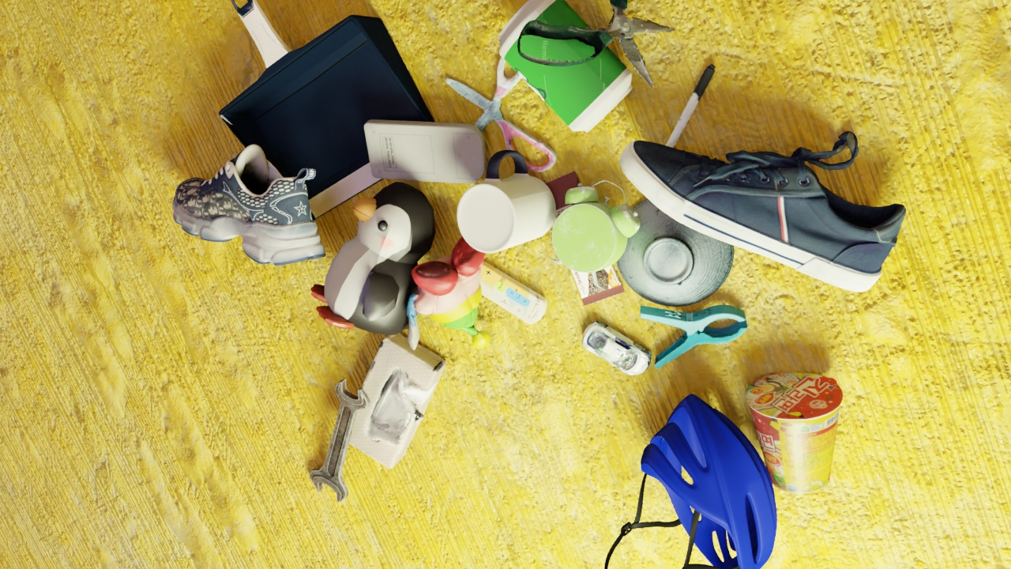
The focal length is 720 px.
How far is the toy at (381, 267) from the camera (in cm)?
91.6
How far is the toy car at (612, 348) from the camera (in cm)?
89.2
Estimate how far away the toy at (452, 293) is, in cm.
89.3
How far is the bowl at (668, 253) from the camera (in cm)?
82.5
